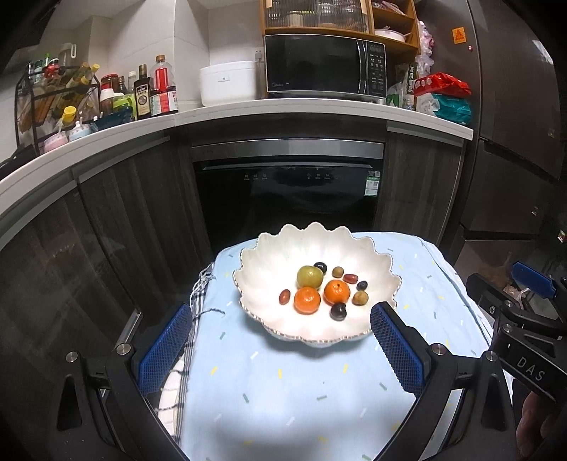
In camera coordinates, pixel (383, 360) has a depth of 269 mm.
In camera coordinates, pixel (243, 151) has a depth of 587 mm.
In camera coordinates, pixel (135, 253) has a depth of 422 mm.
In camera coordinates, pixel (256, 77) has a depth of 678 mm.
In camera coordinates, pixel (188, 72) has a depth of 624 mm.
In camera coordinates, pixel (320, 425) has a depth of 200 mm.
In camera coordinates, pixel (276, 187) has a depth of 649 mm.
